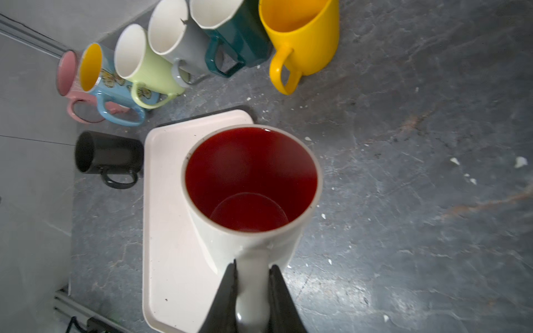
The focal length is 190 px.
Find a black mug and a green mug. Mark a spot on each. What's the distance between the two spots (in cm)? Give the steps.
Black mug: pixel (108, 154), depth ≈ 36.9 cm
Green mug: pixel (143, 67), depth ≈ 29.7 cm
Difference in the image plane ≈ 16.7 cm
Depth difference = 36.9 - 29.7 = 7.2 cm
Total distance = √(difference in the image plane² + depth difference²) = √(16.7² + 7.2²) = 18.2 cm
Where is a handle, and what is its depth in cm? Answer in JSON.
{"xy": [286, 50], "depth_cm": 20.9}
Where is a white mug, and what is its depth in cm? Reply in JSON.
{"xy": [169, 32], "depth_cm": 30.2}
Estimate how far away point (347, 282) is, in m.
0.243
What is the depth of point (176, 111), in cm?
39.8
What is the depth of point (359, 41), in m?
0.253
